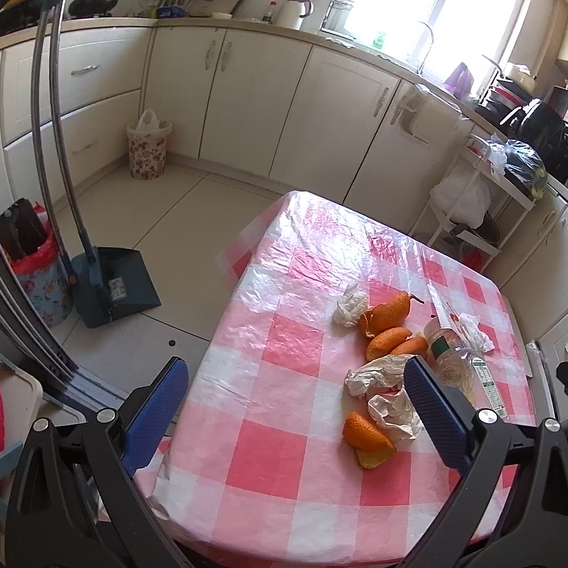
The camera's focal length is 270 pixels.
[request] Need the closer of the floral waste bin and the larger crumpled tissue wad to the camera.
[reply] larger crumpled tissue wad
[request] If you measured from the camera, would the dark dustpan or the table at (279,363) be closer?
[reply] table
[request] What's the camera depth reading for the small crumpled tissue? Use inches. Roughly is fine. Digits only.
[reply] 11
